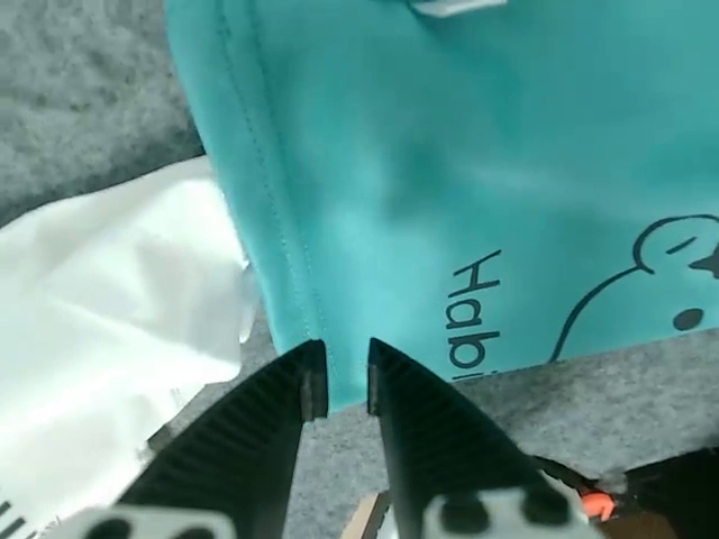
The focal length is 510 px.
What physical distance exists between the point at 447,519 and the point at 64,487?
0.125 metres

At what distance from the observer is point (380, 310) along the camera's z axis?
17.1 cm

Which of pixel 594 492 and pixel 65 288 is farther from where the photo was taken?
pixel 594 492

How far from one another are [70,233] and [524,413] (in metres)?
0.188

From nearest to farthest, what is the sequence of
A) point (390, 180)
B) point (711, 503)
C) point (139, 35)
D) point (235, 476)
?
point (235, 476)
point (139, 35)
point (390, 180)
point (711, 503)

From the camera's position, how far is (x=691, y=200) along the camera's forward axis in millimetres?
162

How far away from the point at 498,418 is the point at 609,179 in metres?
0.115

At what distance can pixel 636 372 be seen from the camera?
215 millimetres

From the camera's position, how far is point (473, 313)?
0.590ft

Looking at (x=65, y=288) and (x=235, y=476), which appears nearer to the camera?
(x=235, y=476)

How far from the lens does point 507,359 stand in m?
0.194

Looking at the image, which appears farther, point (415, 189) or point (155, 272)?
point (415, 189)

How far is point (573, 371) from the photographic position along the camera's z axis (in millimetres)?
211

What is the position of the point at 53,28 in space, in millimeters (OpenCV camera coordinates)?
(-73, -58, 121)

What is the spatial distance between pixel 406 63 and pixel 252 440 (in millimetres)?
97

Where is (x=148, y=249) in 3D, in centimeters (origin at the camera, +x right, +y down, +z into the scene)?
(-5.3, -0.5, 12.9)

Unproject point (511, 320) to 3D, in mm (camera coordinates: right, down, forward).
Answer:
(56, 18, 183)

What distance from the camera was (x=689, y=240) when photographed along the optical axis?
0.171 m

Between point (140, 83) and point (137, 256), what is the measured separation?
1.74 inches

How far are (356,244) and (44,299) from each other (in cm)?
8.5

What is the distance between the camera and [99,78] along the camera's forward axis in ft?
0.420

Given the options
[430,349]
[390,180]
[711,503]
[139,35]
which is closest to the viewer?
[139,35]

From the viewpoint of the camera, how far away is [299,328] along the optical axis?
0.555 ft
